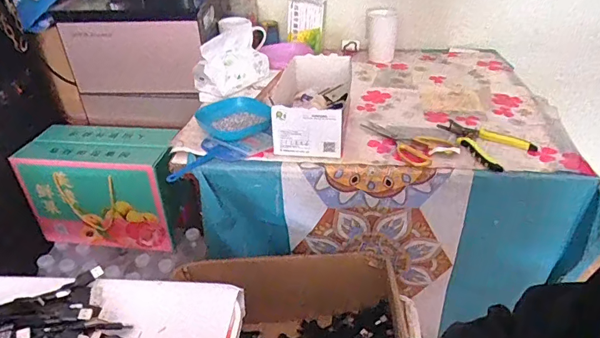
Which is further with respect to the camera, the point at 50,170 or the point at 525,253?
the point at 50,170

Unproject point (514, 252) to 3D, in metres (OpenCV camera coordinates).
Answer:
(0.390, 0.151, 0.807)

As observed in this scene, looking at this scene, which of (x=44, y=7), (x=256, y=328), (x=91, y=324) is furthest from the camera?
(x=44, y=7)

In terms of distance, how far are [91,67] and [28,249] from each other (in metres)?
0.44

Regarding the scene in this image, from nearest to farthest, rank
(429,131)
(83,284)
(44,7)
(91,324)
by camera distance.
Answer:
1. (91,324)
2. (83,284)
3. (429,131)
4. (44,7)

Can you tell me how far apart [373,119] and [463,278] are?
355 mm

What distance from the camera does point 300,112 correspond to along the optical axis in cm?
73.3

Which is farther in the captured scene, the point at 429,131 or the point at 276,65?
the point at 276,65

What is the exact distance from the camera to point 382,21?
1.07 metres

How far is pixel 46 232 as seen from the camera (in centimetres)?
104.8

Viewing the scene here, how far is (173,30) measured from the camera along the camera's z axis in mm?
883

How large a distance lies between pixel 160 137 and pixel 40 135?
27.1 cm

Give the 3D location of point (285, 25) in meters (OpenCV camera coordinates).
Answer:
(-0.039, -0.378, 1.174)

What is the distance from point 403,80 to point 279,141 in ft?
1.35

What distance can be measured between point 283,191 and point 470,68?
62.7 cm

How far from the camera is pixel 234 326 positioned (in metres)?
0.52

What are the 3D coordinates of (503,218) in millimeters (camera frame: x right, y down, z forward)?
(351, 86, 768)

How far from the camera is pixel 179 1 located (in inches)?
41.70

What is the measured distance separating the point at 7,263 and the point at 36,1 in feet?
1.94

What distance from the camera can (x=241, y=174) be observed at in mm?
776

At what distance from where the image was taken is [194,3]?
104.3cm

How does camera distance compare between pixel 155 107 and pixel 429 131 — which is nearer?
pixel 429 131

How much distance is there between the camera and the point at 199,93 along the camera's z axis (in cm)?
96.4
